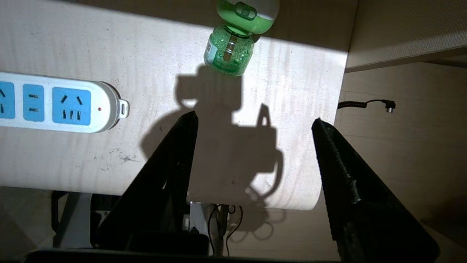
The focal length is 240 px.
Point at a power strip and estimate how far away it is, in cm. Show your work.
Location: (52, 103)
Opposite edges: (61, 130), (65, 78)
Size in pixels = sqrt((65 - 61)^2 + (130 - 78)^2) = 52 px
True size ≈ 5.3 cm
Distance = focal length * true size / size in pixels = 240 * 5.3 / 52 = 24.5 cm
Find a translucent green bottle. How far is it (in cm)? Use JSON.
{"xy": [250, 17], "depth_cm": 18.5}
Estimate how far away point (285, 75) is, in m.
0.284
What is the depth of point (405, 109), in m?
1.067
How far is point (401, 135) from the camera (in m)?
1.080
